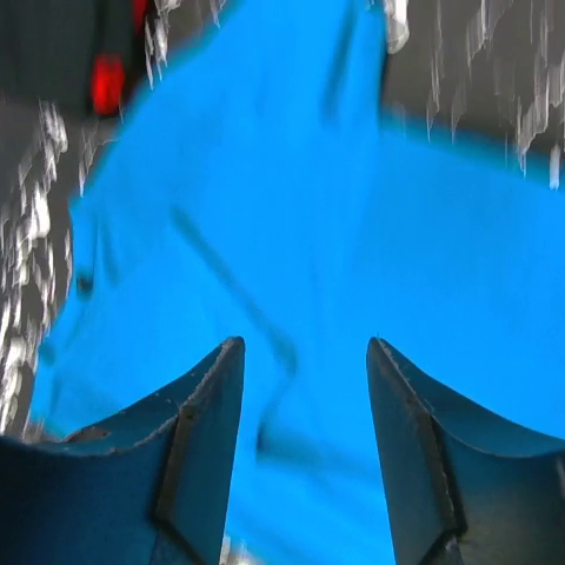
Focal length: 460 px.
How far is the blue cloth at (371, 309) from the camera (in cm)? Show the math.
True size: about 32.8 cm
Edges: (230, 503), (490, 149)
Apparent size = sqrt((490 - 230)^2 + (503 - 149)^2) = 439 px
Distance from the camera = focal length * true size / apparent size = 460 * 32.8 / 439 = 34.4 cm
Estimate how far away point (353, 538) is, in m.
0.339
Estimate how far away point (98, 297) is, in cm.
40.8
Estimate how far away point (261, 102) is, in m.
0.351
